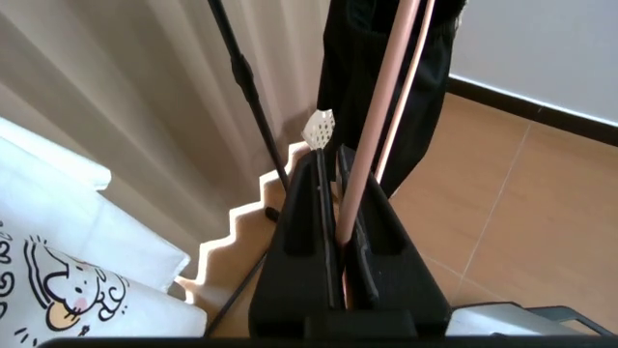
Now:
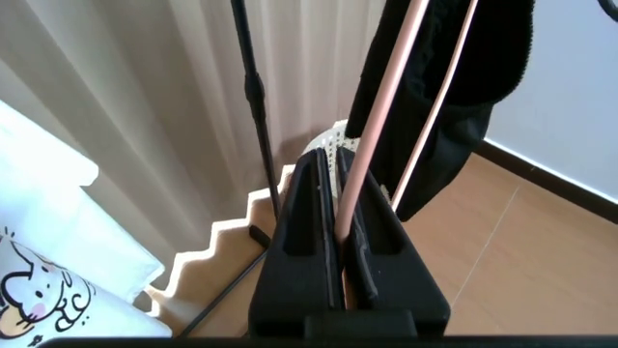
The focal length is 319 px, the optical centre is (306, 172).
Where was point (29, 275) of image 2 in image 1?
[66, 274]
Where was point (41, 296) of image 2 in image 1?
[80, 291]
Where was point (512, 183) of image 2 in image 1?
[520, 126]
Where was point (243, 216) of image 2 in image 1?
[257, 199]
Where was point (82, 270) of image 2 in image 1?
[114, 266]
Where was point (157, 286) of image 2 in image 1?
[187, 276]
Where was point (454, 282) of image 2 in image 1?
[471, 233]
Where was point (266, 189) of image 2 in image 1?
[275, 171]
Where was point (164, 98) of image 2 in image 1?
[160, 95]
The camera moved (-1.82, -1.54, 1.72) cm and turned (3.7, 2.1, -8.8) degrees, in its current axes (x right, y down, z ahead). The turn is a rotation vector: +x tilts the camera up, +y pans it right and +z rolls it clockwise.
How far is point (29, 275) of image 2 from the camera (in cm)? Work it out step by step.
In image 1: (66, 274)
Lens distortion: small
With the camera's turn undone = (66, 274) rotated by (-3.7, -2.1, 8.8) degrees = (27, 259)
Shift in y = 259 - 275 = -16 px
Pixels from centre = 259 - 172 = 87 px
Depth = (focal length * move down - pixels from centre * move ahead) / shift = (319 * (-1.54) - 87 * 1.72) / (-16) = (-491.26 - 149.64) / (-16) = -640.9 / (-16) = 40.1 cm
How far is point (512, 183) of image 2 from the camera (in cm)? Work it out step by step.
In image 1: (520, 126)
Lens distortion: small
With the camera's turn undone = (520, 126) rotated by (-3.7, -2.1, 8.8) degrees = (506, 179)
Shift in x = 506 - 512 = -6 px, too small to triangulate
Estimated depth ≈ 139.5 cm
